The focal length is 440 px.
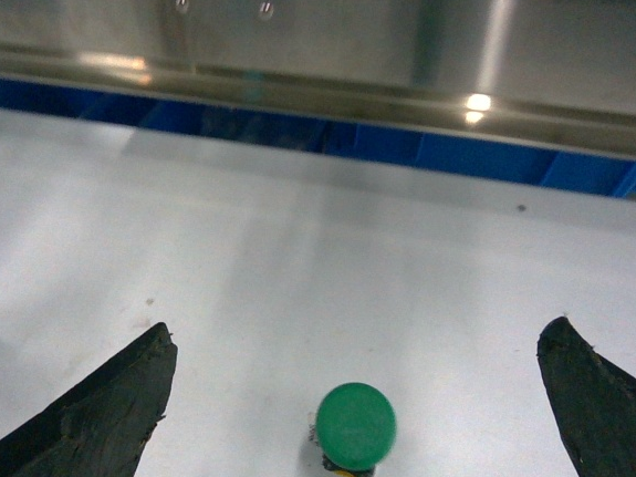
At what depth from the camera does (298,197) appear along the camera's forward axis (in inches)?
14.75

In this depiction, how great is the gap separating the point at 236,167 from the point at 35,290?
0.614 feet

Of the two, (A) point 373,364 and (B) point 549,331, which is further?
(A) point 373,364

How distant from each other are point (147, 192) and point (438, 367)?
0.28 meters

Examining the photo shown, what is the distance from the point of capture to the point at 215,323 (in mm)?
314

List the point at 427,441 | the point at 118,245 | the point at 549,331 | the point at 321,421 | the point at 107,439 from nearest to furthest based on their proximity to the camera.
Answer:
the point at 107,439 < the point at 549,331 < the point at 321,421 < the point at 427,441 < the point at 118,245

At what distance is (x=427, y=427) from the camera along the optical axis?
0.27 meters

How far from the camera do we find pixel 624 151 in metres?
0.28

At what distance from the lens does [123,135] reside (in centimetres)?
43.3

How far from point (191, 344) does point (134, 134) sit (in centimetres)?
23.5

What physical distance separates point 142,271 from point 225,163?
0.12 meters

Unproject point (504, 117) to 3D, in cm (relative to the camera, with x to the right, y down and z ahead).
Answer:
(12.0, -7.7, 28.3)

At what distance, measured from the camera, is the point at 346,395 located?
207mm

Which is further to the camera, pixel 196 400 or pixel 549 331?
pixel 196 400

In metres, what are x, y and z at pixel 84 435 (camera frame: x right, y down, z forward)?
(-0.038, 0.032, 0.072)

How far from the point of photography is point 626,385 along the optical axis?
7.7cm

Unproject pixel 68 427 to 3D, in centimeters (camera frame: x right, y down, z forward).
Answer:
(-3.9, 2.9, 6.8)

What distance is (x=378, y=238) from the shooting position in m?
0.35

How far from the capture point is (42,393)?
0.955 ft

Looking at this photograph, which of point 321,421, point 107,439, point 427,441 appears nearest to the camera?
point 107,439

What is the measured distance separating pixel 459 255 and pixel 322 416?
0.600 ft

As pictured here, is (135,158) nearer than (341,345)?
No

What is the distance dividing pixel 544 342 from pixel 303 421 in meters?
0.20
